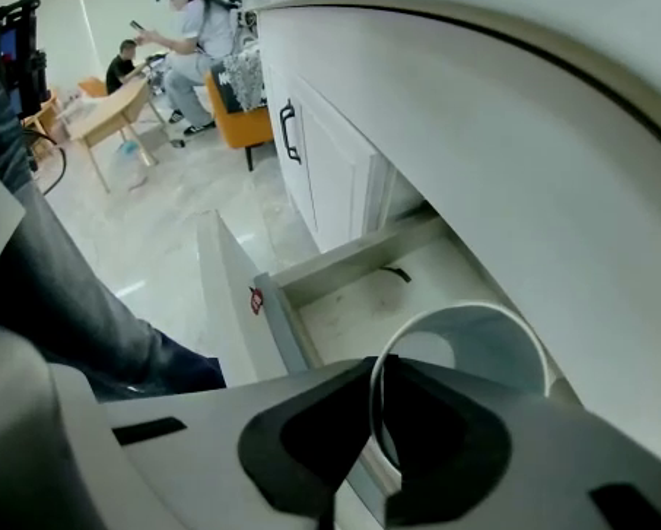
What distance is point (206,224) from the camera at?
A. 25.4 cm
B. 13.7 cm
B
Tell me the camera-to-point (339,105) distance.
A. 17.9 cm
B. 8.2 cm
A
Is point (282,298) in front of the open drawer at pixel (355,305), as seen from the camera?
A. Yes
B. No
A
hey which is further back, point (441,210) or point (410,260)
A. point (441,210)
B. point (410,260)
B
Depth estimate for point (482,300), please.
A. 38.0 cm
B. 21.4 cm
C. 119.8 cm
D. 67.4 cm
B
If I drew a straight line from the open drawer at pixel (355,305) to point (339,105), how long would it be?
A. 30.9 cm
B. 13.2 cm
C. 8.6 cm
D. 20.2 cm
D
